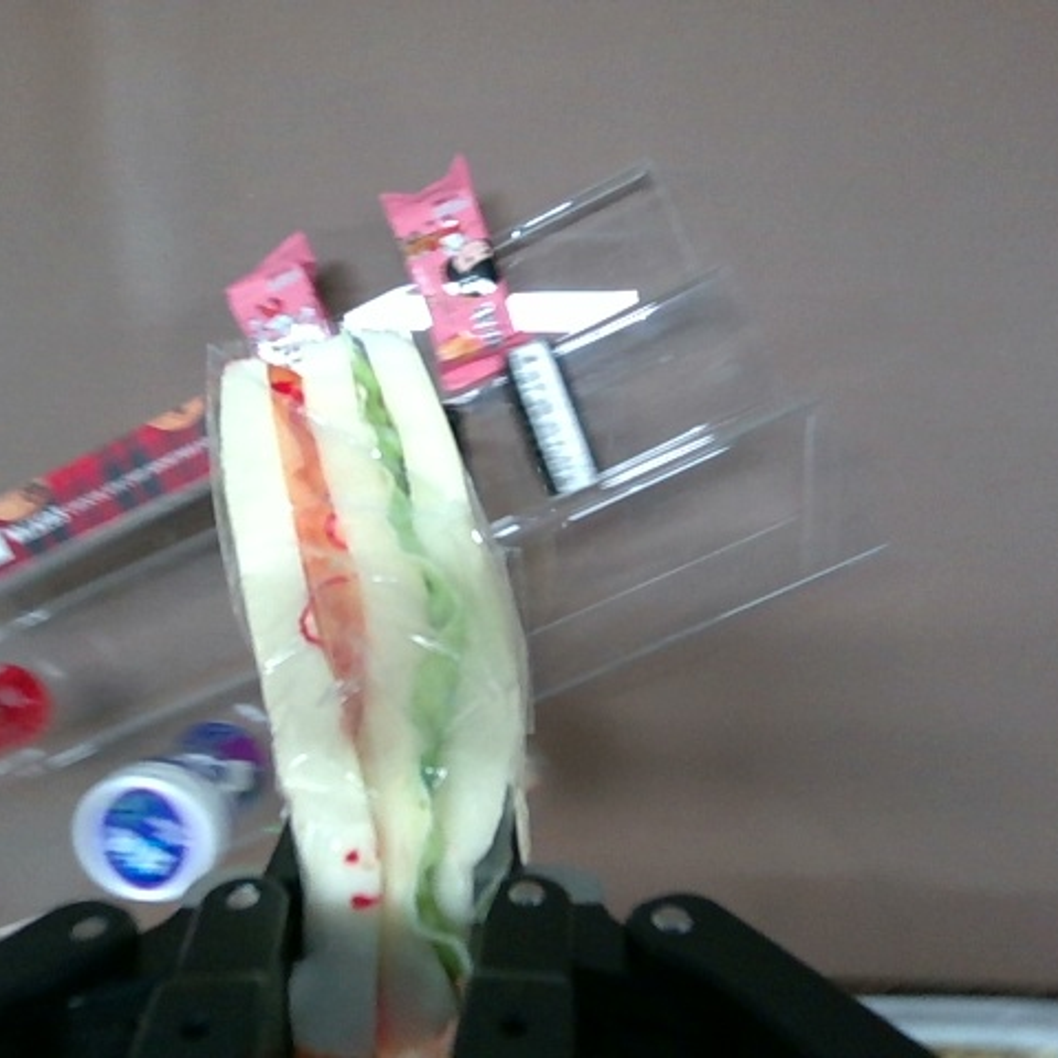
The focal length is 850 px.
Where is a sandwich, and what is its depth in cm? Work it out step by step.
Position in the image: (364, 567)
Opposite edges: (267, 710), (523, 674)
Size in the image = √((523 - 267)² + (710 - 674)²) = 259 px
True size ≈ 4.3 cm
Depth = focal length × true size / size in the image = 850 × 4.3 / 259 = 14.1 cm
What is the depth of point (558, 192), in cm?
53.1
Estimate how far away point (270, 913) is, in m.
0.11
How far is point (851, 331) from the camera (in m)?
0.52
